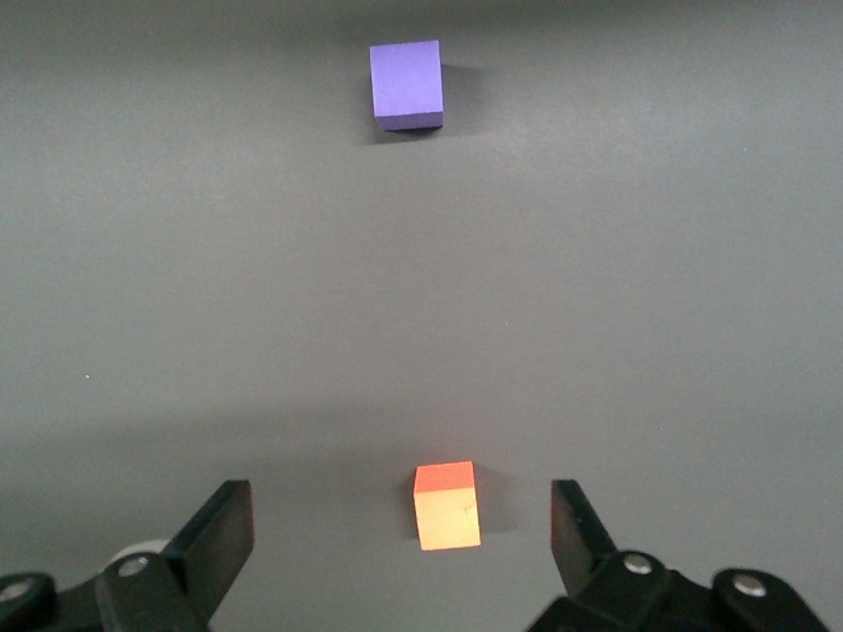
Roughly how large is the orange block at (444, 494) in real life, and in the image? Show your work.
Real size ≈ 8.4 cm
Opposite edges: (441, 463), (450, 547)
Size in pixels = √((450 − 441)² + (547 − 463)²) = 84 px
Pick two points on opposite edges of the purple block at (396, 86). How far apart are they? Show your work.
Real size ≈ 5.9 cm
Opposite edges: (373, 88), (440, 83)
Size in pixels = √((440 − 373)² + (88 − 83)²) = 67 px
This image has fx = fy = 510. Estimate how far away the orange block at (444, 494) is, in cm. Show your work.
Distance = focal length × real size ÷ size in pixels = 510 × 8.4 ÷ 84 = 51.0 cm
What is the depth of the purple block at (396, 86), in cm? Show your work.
Distance = focal length × real size ÷ size in pixels = 510 × 5.9 ÷ 67 = 44.9 cm
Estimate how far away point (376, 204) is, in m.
0.520
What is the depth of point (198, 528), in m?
0.122
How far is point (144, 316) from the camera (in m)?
0.550
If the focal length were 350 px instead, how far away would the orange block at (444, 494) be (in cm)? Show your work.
Distance = focal length × real size ÷ size in pixels = 350 × 8.4 ÷ 84 = 35.0 cm
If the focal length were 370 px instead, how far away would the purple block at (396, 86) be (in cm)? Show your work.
Distance = focal length × real size ÷ size in pixels = 370 × 5.9 ÷ 67 = 32.6 cm
